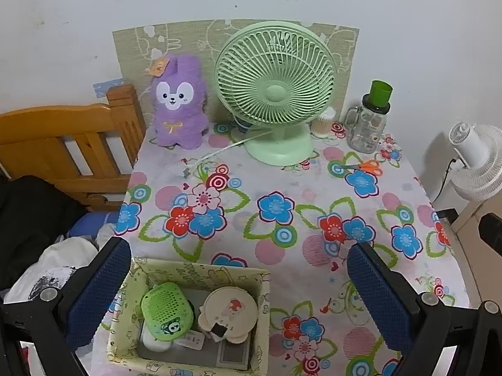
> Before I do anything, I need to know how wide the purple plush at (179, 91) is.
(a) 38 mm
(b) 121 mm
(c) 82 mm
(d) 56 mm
b
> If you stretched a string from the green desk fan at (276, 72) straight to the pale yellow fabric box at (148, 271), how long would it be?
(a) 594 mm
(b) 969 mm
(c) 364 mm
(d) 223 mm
c
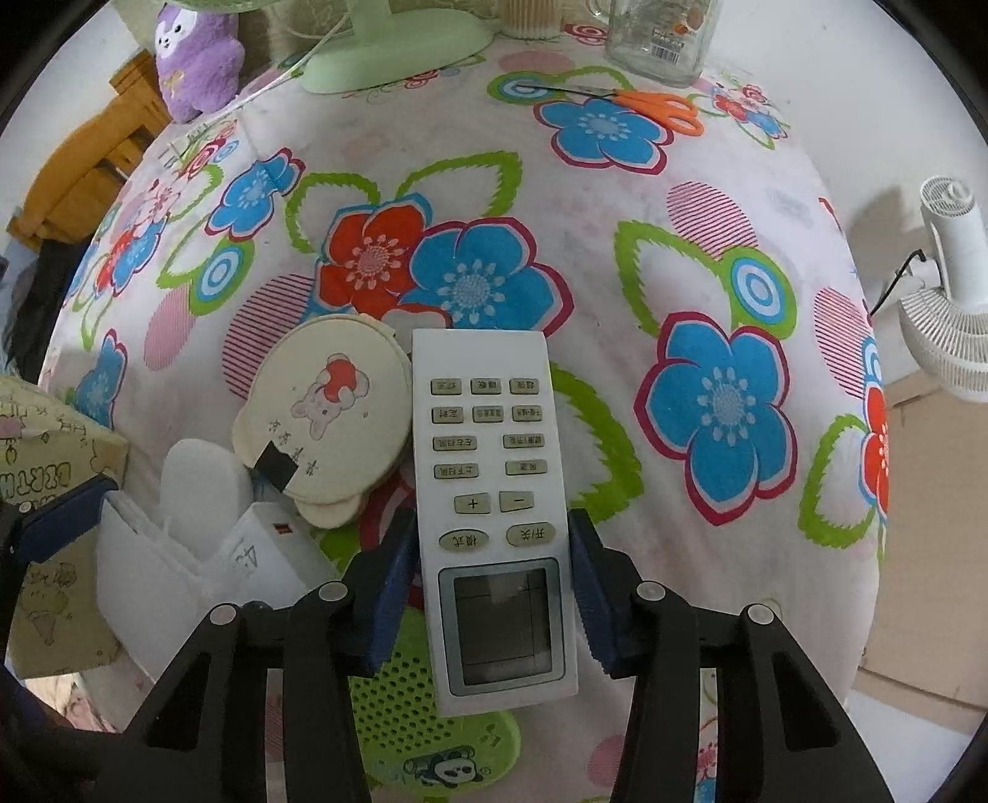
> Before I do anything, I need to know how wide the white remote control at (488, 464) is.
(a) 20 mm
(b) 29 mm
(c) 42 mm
c
